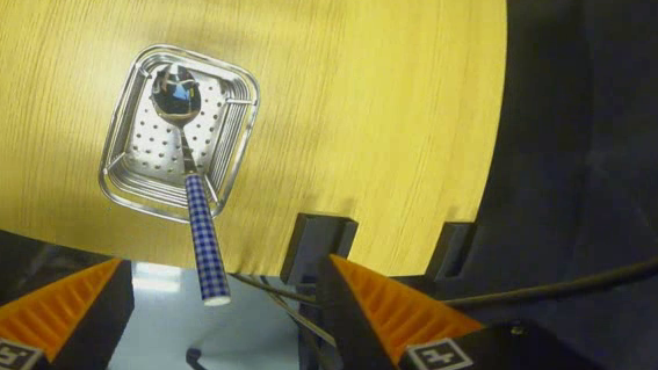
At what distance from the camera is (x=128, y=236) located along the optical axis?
0.258m

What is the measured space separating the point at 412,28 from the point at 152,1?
0.214 metres

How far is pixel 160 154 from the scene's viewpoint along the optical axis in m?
0.241

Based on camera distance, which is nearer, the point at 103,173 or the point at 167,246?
the point at 103,173

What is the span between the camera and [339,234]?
300 millimetres

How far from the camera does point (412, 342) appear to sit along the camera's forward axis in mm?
98

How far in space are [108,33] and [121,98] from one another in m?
0.062

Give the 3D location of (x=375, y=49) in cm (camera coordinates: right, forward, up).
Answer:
(4.2, 28.1, 12.1)

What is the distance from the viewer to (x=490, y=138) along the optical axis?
0.342 meters

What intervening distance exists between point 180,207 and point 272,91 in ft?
0.393

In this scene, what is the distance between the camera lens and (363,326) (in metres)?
0.111

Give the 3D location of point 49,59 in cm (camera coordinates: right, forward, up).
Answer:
(-20.2, 20.1, 9.9)

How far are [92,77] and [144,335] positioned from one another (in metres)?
0.983

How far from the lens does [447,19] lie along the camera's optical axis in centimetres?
29.7

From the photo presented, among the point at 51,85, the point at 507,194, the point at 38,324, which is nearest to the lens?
the point at 38,324

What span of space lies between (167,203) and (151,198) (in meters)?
0.012

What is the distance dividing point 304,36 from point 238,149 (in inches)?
4.32

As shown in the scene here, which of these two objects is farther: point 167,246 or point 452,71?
point 452,71

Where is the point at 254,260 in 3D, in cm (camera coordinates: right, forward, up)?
(-5.7, 29.6, -7.2)

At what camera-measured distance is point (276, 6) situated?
248mm

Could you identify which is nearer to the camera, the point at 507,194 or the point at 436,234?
the point at 436,234

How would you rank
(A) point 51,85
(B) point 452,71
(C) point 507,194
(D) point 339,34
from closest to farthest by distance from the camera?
1. (A) point 51,85
2. (D) point 339,34
3. (B) point 452,71
4. (C) point 507,194

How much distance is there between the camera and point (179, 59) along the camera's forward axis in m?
0.219
